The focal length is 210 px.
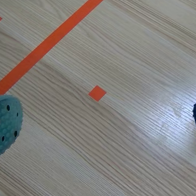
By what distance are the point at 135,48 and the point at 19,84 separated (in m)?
0.191

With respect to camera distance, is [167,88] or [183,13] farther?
[183,13]

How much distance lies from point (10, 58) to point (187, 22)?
308 mm

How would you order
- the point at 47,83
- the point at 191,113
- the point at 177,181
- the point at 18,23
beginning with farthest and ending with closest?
1. the point at 18,23
2. the point at 47,83
3. the point at 191,113
4. the point at 177,181

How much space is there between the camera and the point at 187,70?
33.3 cm

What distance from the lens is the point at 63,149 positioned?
295 millimetres

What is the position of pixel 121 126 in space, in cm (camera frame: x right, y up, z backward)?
(3.5, -4.2, -30.3)

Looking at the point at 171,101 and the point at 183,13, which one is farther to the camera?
the point at 183,13

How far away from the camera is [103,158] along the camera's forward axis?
0.289 m

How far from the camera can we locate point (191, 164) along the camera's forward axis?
0.918 ft

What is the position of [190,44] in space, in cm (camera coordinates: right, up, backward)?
(16.1, 9.3, -35.0)

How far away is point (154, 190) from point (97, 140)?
0.335 ft

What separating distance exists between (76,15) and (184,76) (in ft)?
0.702

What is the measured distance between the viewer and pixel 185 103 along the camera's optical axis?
0.312 m

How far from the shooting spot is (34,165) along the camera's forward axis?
28.9cm

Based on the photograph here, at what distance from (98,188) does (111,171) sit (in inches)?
1.06

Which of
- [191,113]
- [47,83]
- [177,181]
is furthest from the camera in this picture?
[47,83]

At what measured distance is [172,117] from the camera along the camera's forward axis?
30.5cm

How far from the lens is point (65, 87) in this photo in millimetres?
328

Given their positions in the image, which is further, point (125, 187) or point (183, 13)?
point (183, 13)

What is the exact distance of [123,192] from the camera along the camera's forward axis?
0.272 metres

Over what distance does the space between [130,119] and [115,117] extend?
0.073 ft

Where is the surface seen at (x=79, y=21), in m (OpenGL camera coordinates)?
(-0.031, 0.132, -0.372)
